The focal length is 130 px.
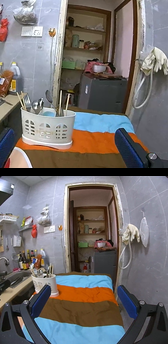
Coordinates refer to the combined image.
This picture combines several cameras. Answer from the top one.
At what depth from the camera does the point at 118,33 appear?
6.363 ft

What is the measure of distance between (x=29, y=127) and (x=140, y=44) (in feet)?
3.622

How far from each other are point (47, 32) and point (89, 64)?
1229 millimetres

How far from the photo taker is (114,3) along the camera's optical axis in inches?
77.88

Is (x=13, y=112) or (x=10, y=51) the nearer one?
(x=10, y=51)

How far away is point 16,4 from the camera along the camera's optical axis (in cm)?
79.2

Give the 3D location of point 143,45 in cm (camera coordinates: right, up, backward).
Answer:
(55.9, 35.9, -103.7)

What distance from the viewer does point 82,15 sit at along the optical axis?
2.176 meters

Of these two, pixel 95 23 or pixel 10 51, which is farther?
pixel 95 23

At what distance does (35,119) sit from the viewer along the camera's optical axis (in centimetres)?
36.3

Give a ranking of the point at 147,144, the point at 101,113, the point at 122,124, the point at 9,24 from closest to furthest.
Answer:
the point at 122,124
the point at 101,113
the point at 9,24
the point at 147,144

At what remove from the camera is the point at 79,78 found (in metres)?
2.283

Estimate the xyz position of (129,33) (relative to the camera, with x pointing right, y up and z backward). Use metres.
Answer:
(0.636, 0.678, -1.533)

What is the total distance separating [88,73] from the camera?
202.9 centimetres

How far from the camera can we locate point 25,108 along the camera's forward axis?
1.304 ft

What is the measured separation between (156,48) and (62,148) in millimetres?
954

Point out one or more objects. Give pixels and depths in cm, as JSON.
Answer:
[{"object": "striped desk", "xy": [83, 164], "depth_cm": 32.6}, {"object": "caddy", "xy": [48, 128], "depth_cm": 36.9}]

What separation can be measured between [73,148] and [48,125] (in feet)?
0.430
